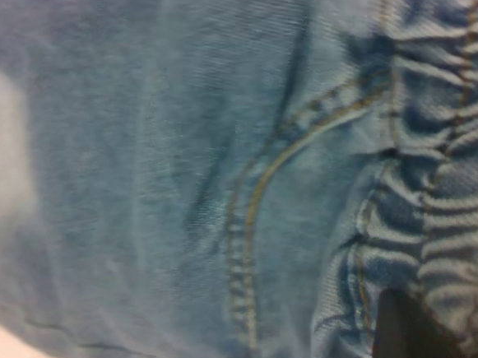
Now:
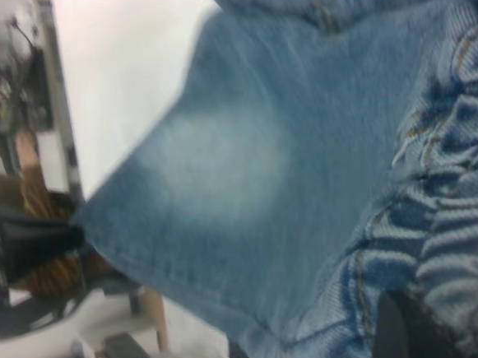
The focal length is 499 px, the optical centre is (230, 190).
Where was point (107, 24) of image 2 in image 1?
out of view
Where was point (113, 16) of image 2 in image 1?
out of view
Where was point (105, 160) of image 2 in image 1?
out of view
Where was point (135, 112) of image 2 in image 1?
out of view
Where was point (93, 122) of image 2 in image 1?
out of view
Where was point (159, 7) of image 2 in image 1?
out of view
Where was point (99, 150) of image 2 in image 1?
out of view
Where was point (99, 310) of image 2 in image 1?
out of view
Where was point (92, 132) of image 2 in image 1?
out of view
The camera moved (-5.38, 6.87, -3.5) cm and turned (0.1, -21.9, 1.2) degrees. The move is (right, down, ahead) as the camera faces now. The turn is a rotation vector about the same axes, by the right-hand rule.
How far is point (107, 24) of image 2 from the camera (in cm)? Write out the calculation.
In image 1: out of view, so can't triangulate
Depth by eye ≈ 61.3 cm
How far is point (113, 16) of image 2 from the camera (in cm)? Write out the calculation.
In image 1: out of view, so can't triangulate
Depth by eye ≈ 58.8 cm
